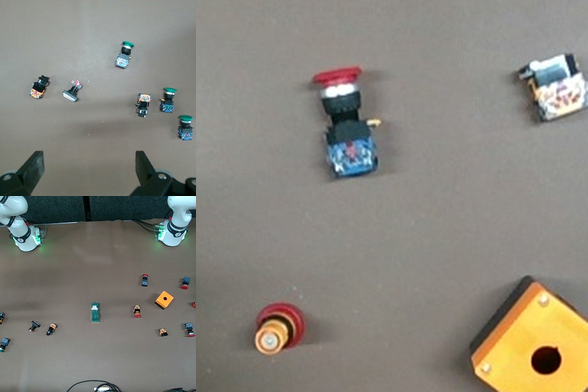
Question: Estimate the camera's range to the spot at (559, 350). In mm, please.
Answer: Its depth is about 483 millimeters.

Question: Tell me the distance between the camera and the spot at (511, 203). In mm, please.
Answer: I'd say 535 millimeters.

Question: Please compute the straight-line distance between the spot at (463, 110) and the spot at (559, 350). In mm, please.
Answer: That's roughly 192 millimeters.

Question: Estimate depth: the spot at (421, 36). In mm, please.
Answer: 528 millimeters, roughly.

Question: Depth to the spot at (233, 386), please. In mm, please.
Answer: It's about 554 millimeters away.

